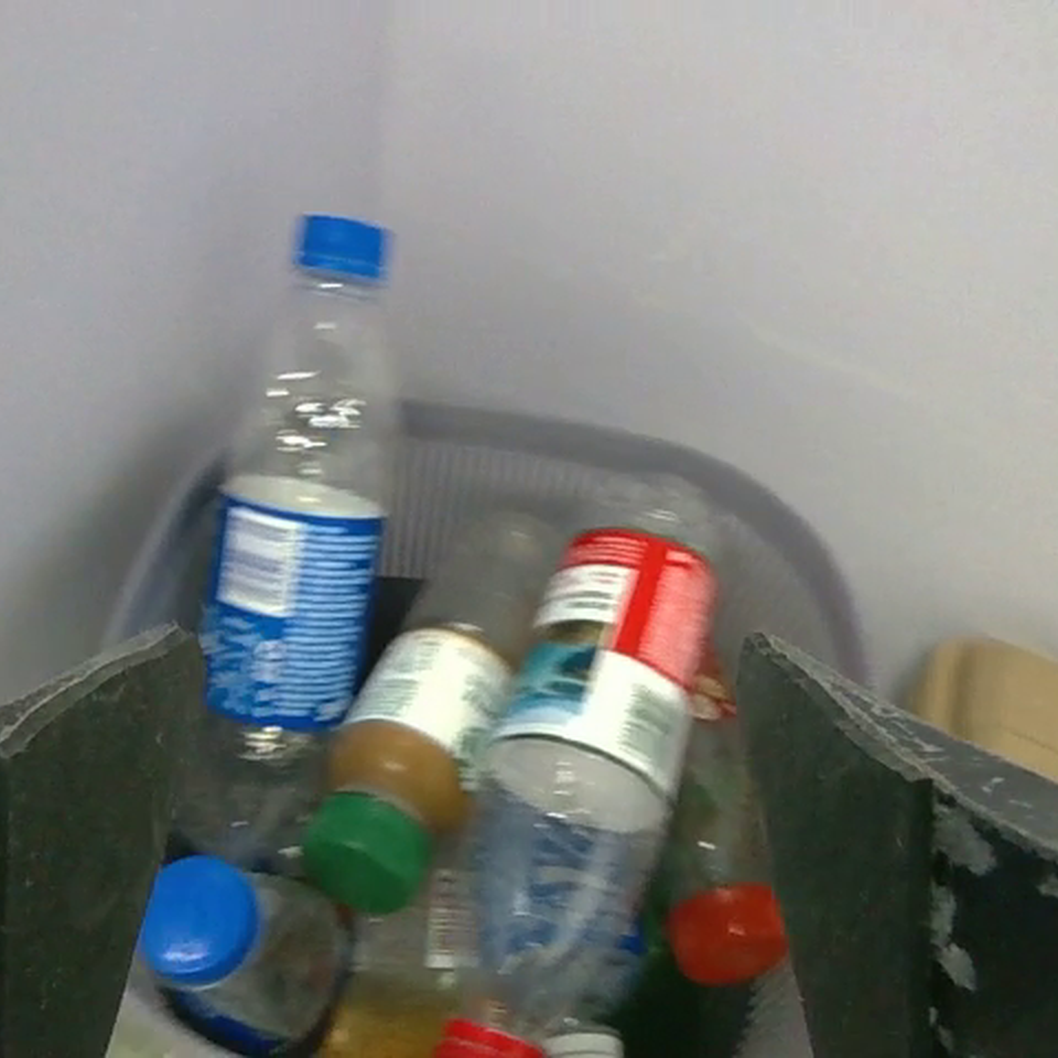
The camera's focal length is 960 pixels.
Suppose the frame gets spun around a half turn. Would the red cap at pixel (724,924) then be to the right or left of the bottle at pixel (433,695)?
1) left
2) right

1) left

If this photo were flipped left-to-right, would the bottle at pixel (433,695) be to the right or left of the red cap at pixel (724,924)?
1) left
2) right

2) right

